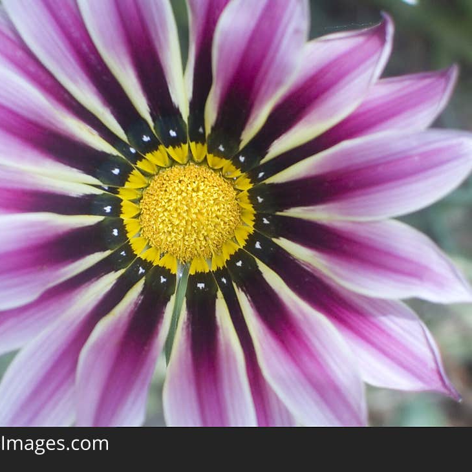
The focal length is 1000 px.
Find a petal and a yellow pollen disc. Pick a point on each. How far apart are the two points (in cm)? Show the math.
Petal: at (365, 326), depth ≈ 14.3 cm
Yellow pollen disc: at (189, 211), depth ≈ 15.6 cm
Offset in the image plane ≈ 3.0 cm
Depth offset = 15.6 − 14.3 = 1.3 cm
Distance = √(offset in the image plane² + depth offset²) = √(3.0² + 1.3²) = 3.3 cm
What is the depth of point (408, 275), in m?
0.135
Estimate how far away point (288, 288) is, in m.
0.151
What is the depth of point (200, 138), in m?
0.154
